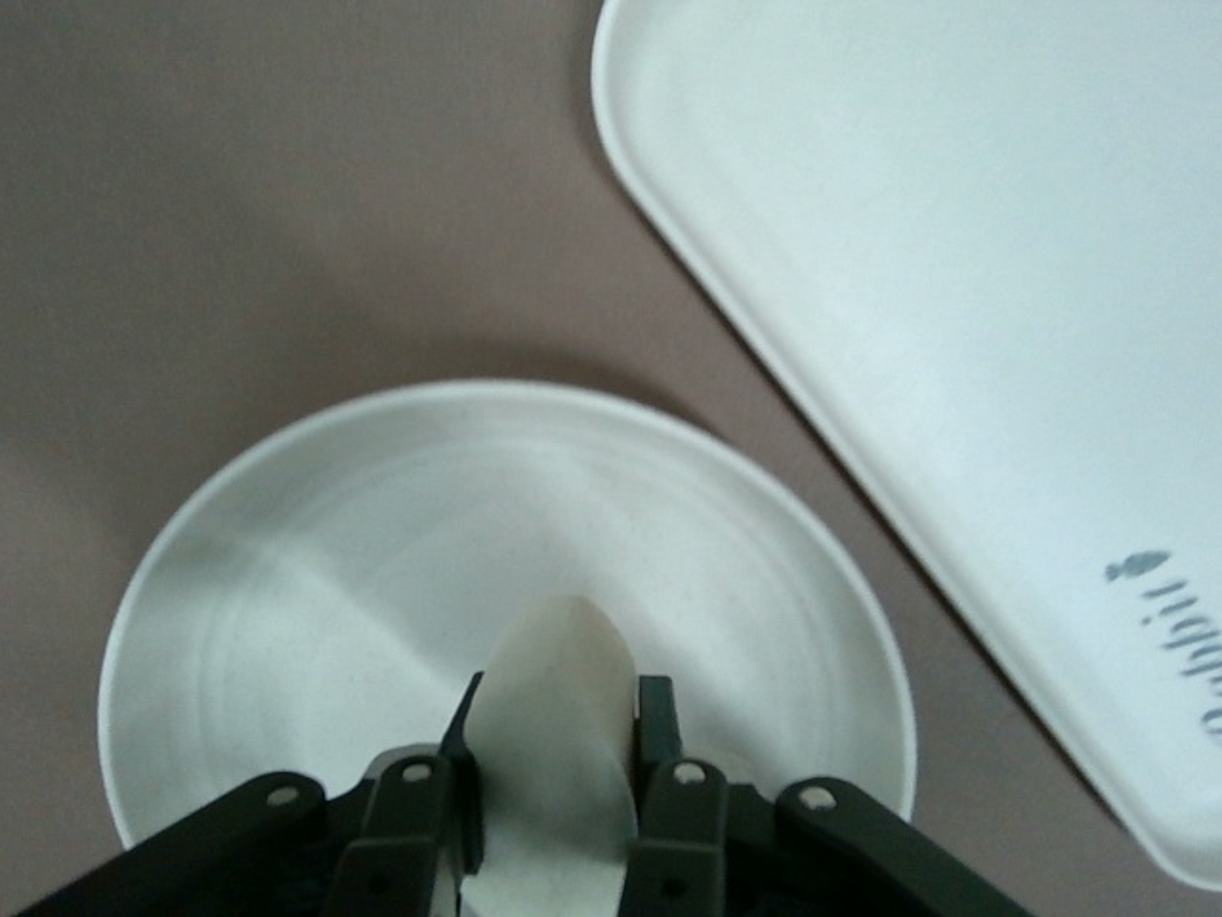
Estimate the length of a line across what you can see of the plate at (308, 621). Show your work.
Physical size ~ 16.3 cm
Opposite edges: (116, 619), (870, 591)
Size in pixels = sqrt((870 - 116)**2 + (619 - 591)**2) = 755 px
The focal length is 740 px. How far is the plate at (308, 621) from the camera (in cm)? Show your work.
Distance = focal length * physical size / size in pixels = 740 * 16.3 / 755 = 16.0 cm
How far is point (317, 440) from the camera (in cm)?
15.5
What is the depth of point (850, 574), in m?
0.160
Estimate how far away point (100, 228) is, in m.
0.164
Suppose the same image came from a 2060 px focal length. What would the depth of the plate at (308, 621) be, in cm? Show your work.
Distance = focal length * physical size / size in pixels = 2060 * 16.3 / 755 = 44.5 cm
